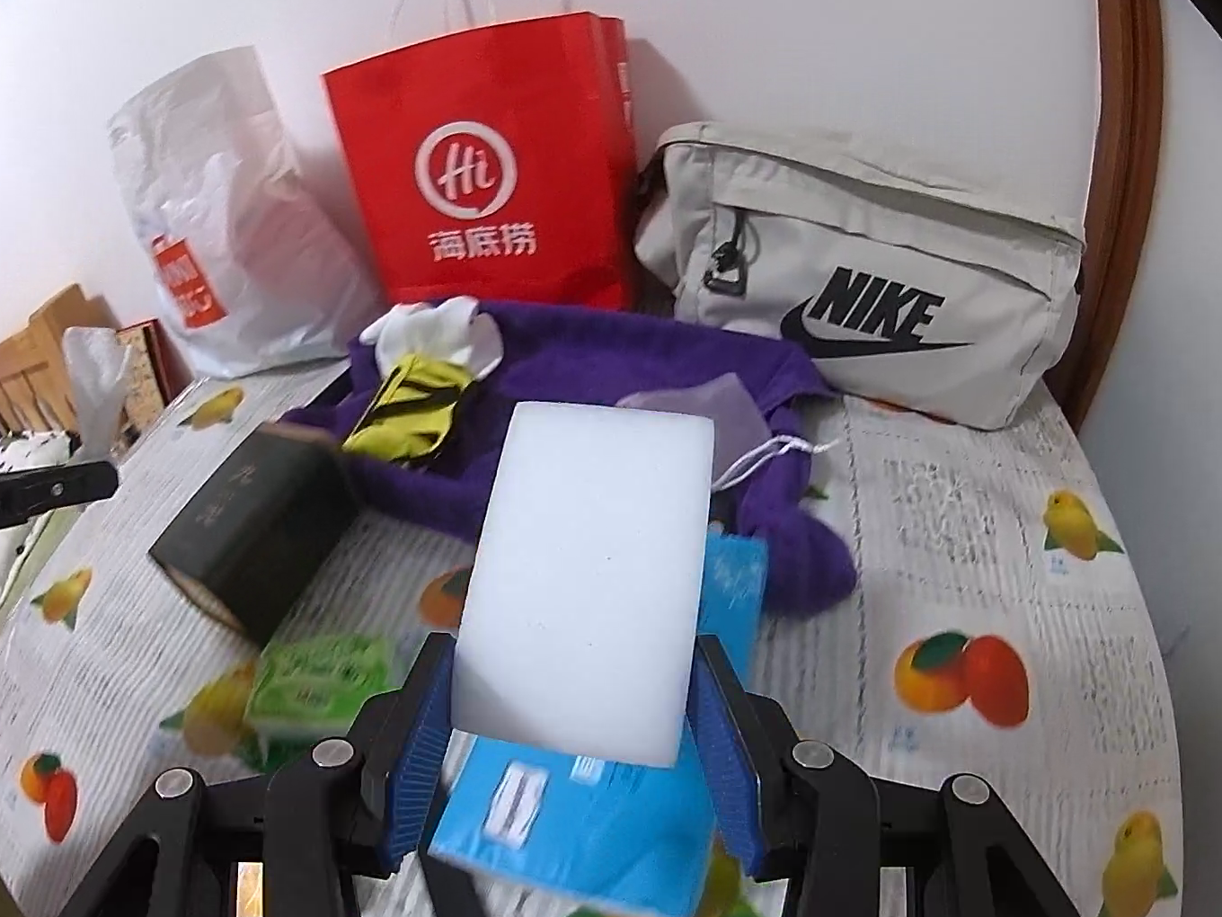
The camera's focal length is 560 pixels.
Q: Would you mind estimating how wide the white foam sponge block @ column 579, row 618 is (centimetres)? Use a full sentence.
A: Width-wise, the white foam sponge block @ column 579, row 618 comes in at 4.9 cm.
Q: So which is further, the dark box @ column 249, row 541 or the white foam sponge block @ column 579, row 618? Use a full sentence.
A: Between the dark box @ column 249, row 541 and the white foam sponge block @ column 579, row 618, the greater distance from the camera belongs to the dark box.
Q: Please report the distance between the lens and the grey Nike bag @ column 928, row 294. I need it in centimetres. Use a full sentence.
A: The grey Nike bag @ column 928, row 294 has a depth from the camera of 29.8 cm.
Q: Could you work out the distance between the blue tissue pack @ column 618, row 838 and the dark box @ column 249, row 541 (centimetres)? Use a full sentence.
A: The segment joining the blue tissue pack @ column 618, row 838 and the dark box @ column 249, row 541 has a length of 23.1 cm.
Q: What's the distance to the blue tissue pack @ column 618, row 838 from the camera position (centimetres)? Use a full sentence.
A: The camera is separated from the blue tissue pack @ column 618, row 838 by 14.8 cm.
